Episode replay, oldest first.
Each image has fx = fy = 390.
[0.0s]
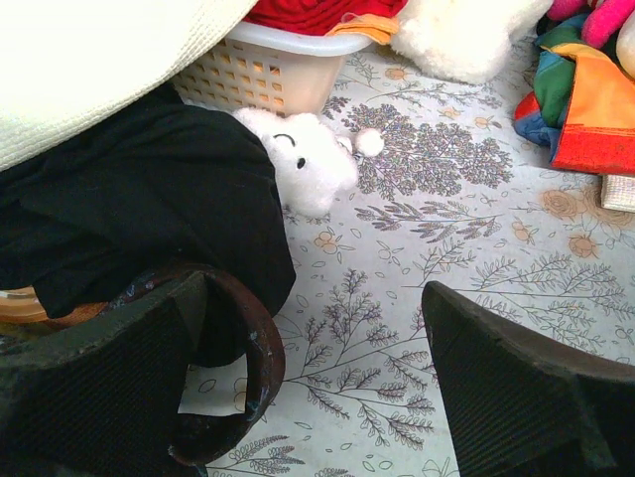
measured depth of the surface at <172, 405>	12.0 centimeters
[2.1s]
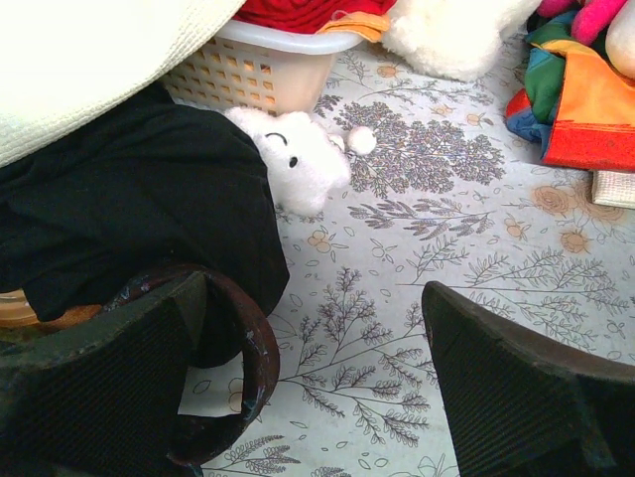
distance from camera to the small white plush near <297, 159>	25.8 centimeters
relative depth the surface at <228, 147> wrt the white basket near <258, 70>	-4.8 centimeters
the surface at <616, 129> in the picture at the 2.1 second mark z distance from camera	28.2 centimeters
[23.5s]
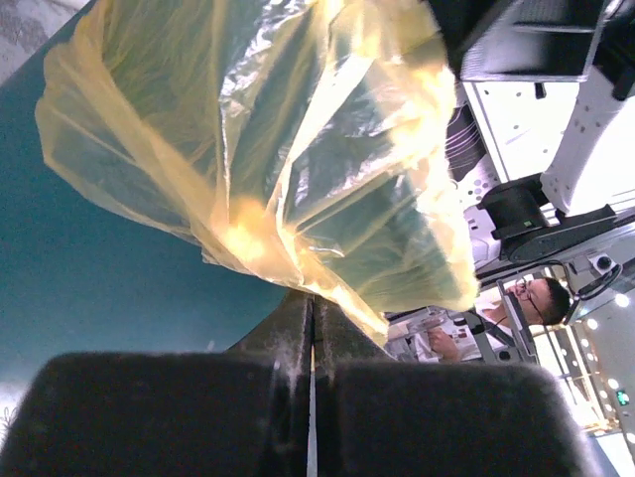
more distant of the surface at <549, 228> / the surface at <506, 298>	The surface at <506, 298>
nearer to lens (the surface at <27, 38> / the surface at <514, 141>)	The surface at <27, 38>
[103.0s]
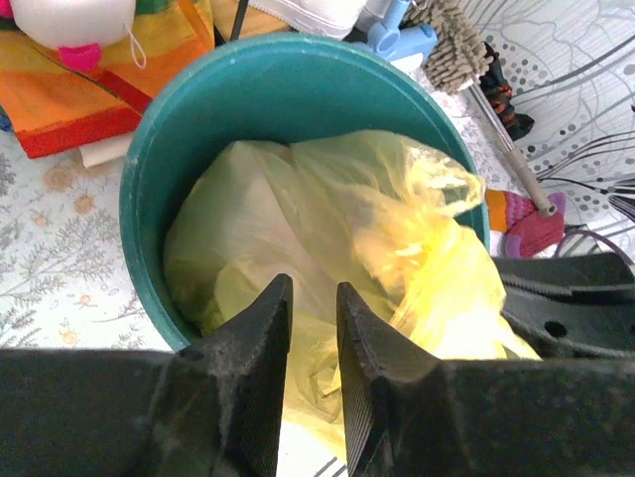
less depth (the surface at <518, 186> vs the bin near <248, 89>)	The bin near <248, 89>
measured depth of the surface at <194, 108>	24.6 centimeters
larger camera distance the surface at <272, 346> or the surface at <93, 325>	The surface at <93, 325>
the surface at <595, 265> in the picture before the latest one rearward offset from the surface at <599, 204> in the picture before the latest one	33.2 centimeters
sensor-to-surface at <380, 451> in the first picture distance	21.1 centimeters
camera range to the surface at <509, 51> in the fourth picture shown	71.4 centimeters
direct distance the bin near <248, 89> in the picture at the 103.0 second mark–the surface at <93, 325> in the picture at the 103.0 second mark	31.3 centimeters
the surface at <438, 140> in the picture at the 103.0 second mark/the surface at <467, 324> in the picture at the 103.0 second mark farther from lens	The surface at <438, 140> in the picture at the 103.0 second mark
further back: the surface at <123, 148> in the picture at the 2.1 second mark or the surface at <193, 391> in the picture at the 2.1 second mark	The surface at <193, 391> in the picture at the 2.1 second mark
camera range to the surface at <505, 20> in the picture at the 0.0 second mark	32.8 centimeters
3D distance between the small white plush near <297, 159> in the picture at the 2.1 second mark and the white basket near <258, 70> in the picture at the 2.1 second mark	6.2 centimeters
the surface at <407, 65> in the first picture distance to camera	38.1 centimeters
